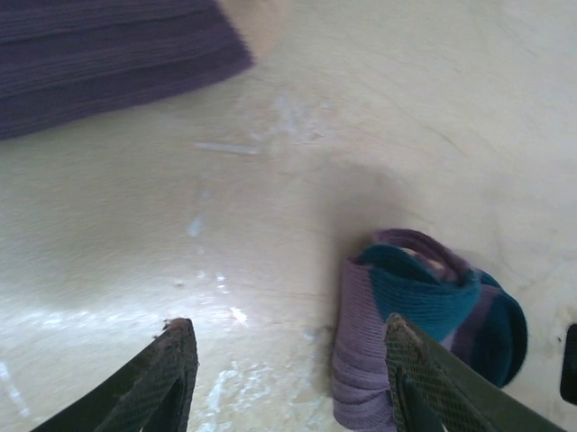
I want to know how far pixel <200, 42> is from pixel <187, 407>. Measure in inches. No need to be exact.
Around 4in.

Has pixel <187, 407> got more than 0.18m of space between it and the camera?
Nope.

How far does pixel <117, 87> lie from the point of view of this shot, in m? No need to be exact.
Roughly 0.10m from the viewpoint.

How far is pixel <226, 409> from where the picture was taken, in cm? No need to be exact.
I'd estimate 16cm.

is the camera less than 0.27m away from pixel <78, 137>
Yep.

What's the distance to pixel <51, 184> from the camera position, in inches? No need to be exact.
The camera is 4in from pixel <51, 184>.

